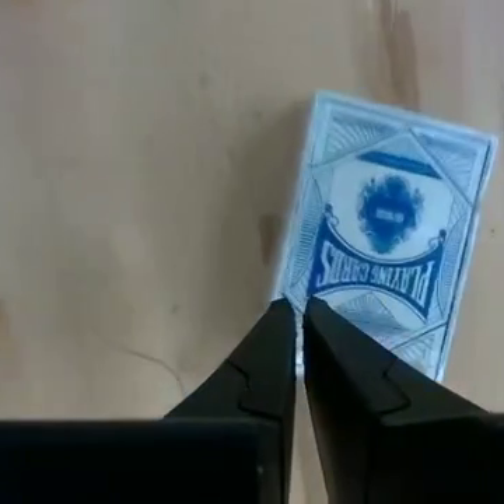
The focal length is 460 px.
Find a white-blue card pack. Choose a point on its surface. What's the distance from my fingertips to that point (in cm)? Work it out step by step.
Where the fingertips would meet: pixel (308, 325), depth ≈ 10.9 cm
White-blue card pack: pixel (395, 165), depth ≈ 14.6 cm
Forward = object depth - fingertip depth = 14.6 - 10.9 = 3.7 cm
Right of the fingertips ≈ 3.2 cm
Down from the fingertips ≈ -4.5 cm
Total distance = √(forward² + right² + down²) = √(3.7² + 3.2² + (-4.5)²) = 6.6 cm
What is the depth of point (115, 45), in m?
0.15
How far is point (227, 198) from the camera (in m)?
0.16
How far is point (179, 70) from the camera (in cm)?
15.3
